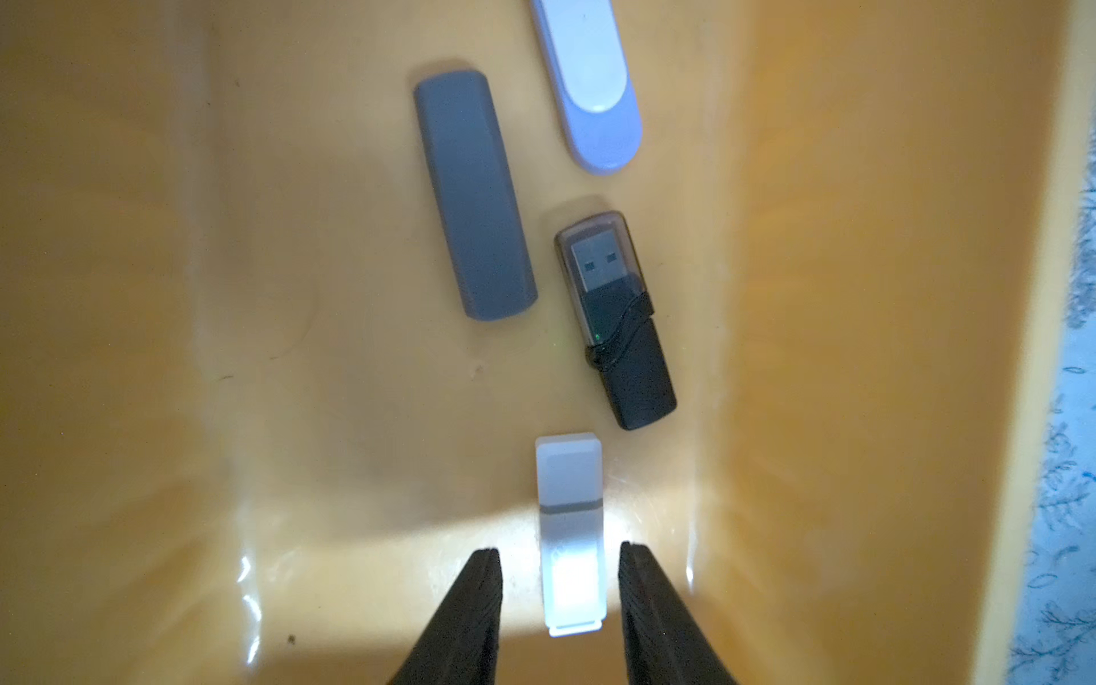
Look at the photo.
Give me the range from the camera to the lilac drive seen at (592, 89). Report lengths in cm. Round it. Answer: Approx. 9 cm
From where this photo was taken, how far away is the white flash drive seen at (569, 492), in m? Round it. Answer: Approx. 0.11 m
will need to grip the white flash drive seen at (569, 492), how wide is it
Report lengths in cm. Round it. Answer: Approx. 2 cm
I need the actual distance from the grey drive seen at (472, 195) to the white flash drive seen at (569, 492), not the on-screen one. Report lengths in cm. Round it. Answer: Approx. 8 cm
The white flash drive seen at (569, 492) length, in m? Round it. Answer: Approx. 0.06 m
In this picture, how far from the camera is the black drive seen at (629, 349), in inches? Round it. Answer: Approx. 4 in
